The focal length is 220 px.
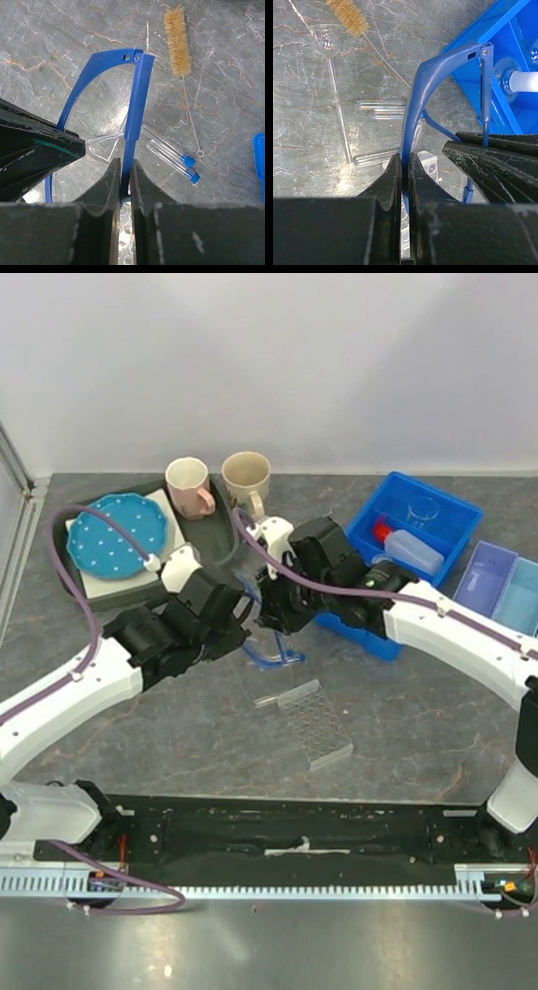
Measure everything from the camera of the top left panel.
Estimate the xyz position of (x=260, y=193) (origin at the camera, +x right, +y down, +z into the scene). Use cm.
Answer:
(16.5, 8.0, 27.9)

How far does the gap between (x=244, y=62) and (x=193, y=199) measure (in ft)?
0.64

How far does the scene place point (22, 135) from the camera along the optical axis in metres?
0.11

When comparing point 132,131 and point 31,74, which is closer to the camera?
point 132,131

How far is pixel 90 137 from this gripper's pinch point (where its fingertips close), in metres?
0.19

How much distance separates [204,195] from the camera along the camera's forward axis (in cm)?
29.5

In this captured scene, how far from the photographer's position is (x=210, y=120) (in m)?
0.29

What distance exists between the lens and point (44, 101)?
0.35 metres

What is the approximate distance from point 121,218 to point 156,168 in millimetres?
235

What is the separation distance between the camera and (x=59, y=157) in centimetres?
14.0

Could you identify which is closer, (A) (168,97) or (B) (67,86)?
(A) (168,97)

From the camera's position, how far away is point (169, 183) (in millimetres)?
305

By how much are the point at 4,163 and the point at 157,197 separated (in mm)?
84

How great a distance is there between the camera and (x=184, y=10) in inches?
11.86

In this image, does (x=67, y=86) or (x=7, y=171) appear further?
(x=67, y=86)

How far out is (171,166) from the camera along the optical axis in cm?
30.4

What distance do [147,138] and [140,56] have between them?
214 millimetres

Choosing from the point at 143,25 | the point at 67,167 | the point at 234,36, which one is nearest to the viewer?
the point at 234,36

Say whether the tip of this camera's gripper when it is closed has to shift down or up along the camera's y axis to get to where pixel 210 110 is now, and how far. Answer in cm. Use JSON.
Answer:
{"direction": "up", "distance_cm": 5.1}

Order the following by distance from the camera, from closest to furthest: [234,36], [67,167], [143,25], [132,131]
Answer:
[132,131] < [234,36] < [143,25] < [67,167]

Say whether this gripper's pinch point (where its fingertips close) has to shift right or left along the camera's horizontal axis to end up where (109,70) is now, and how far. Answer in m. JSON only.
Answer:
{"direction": "left", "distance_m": 0.030}

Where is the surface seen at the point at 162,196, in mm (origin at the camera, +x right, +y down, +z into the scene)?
(11, 24, 83)

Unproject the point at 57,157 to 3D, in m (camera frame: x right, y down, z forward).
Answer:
(-0.048, 0.016, 0.139)

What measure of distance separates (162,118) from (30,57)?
24.1 centimetres

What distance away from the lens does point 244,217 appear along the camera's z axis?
1.29 inches

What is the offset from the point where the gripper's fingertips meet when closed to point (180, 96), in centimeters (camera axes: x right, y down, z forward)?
(7.1, -7.1, 15.3)

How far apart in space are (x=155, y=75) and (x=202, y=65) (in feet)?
0.21
